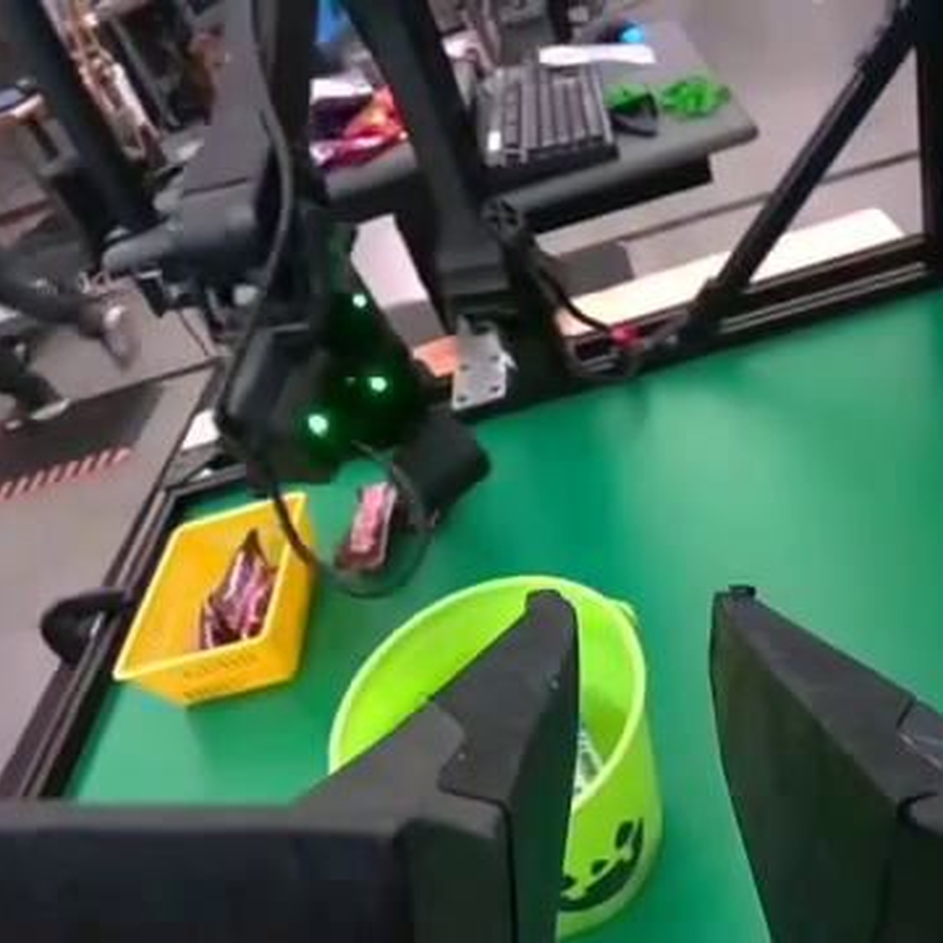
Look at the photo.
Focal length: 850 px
| the lime-green bucket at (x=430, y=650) lateral position vs fingertips | Left: 82 millimetres. |
| forward fingertip travel left to the lime-green bucket | 284 millimetres. |
| wrist image vertical delta from the tool axis to the lime-green bucket | Down: 177 millimetres. |
